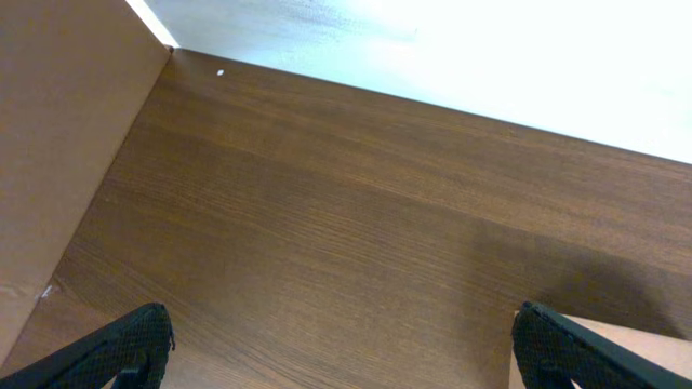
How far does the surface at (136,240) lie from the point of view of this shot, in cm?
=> ~50.4 centimetres
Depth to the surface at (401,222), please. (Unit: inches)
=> ~18.7 inches
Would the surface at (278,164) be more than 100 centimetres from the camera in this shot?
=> no
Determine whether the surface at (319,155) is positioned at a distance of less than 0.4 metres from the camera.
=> no
